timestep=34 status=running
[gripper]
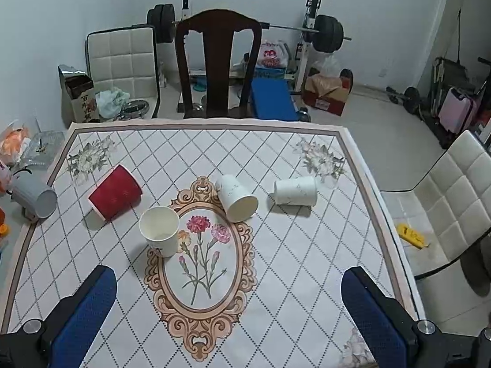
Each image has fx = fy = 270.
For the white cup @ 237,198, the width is 65 mm.
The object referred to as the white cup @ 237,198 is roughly 106 mm long.
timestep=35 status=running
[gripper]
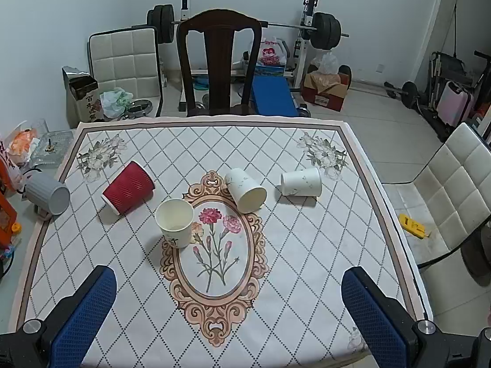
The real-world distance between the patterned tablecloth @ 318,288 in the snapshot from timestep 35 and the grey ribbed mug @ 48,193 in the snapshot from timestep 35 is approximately 637 mm.
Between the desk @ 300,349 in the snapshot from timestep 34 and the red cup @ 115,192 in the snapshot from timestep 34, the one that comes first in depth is the desk.
